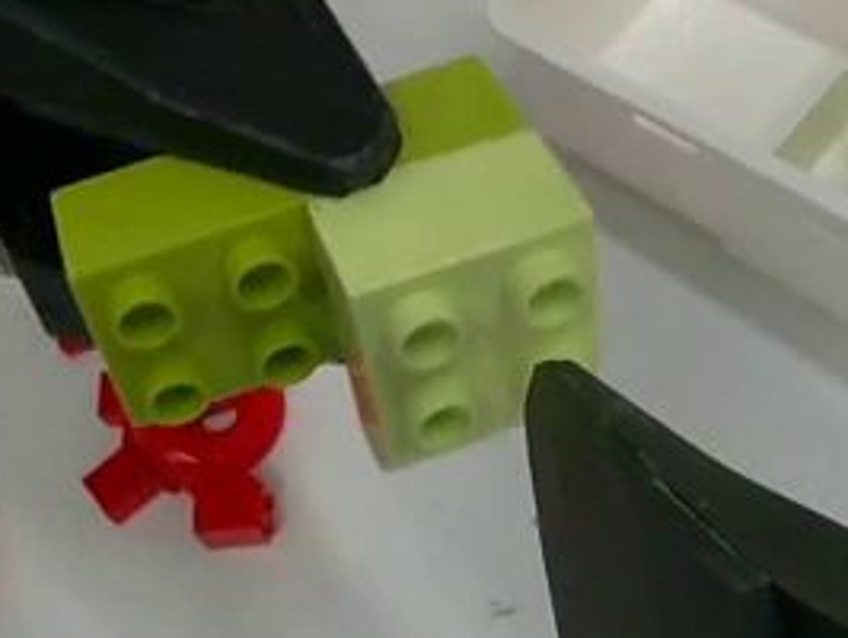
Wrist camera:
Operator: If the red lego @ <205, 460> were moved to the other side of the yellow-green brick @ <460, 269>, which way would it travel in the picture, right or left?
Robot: right
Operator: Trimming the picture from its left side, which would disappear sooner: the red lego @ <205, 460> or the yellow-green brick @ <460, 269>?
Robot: the red lego
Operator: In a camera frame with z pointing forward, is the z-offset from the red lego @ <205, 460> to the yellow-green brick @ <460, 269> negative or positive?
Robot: negative
